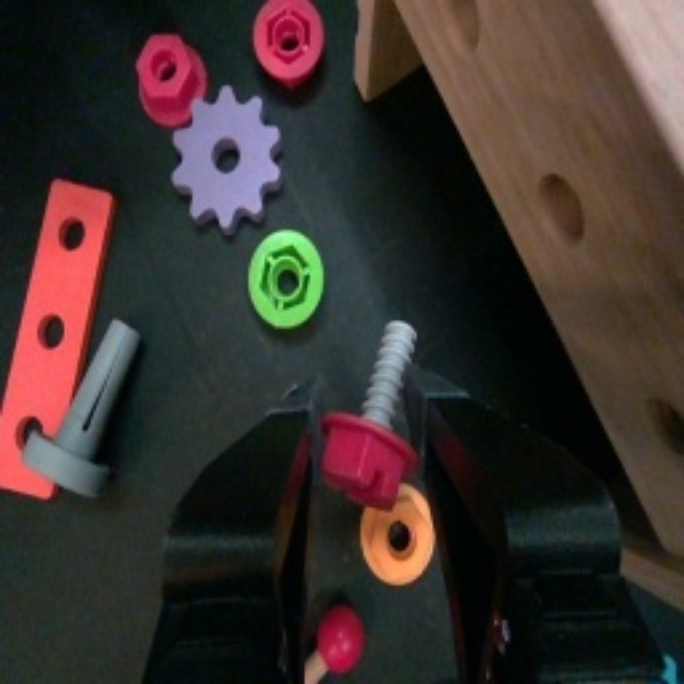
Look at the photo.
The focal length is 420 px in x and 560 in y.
**Quick one: depth of the point at x=153, y=402? Reply in plain English.**
The depth is 7.4 inches.

**Measure the point at x=295, y=257 to the grey bolt at x=94, y=428, straight line. Reply in plain English.**
roughly 3.9 inches

**what is distance of the point at x=62, y=68 to the camera
Reply in plain English.**
Close to 8.1 inches.

**Where in the image do you see the red bar, and how far from the camera (in inches)?**
x=60, y=268, 7.4 inches

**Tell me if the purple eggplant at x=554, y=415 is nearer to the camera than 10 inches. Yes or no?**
The camera can't see the purple eggplant from here.

